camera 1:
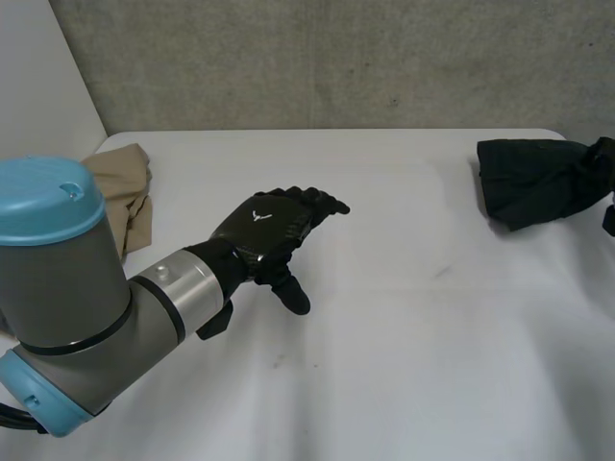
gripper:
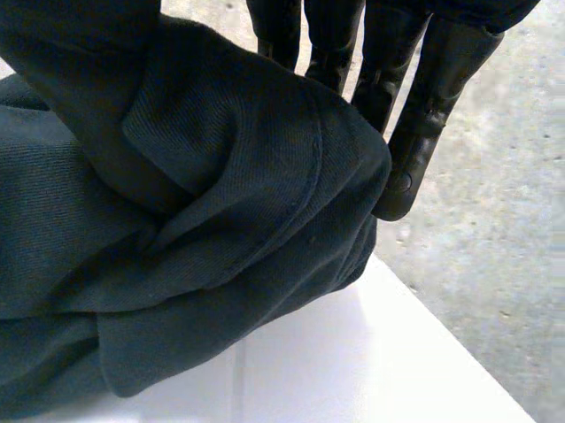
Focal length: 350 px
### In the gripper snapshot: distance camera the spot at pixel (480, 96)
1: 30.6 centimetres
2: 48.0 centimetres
2

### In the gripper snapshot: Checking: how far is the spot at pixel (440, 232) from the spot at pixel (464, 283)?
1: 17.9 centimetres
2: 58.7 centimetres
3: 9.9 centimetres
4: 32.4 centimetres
3

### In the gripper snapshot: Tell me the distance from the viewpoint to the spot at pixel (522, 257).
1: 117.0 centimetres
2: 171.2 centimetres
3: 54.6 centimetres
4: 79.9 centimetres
3

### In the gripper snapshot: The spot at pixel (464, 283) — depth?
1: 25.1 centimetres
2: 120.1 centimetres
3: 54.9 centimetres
3

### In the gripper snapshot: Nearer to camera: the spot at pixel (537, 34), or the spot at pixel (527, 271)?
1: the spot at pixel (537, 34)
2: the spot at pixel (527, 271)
1

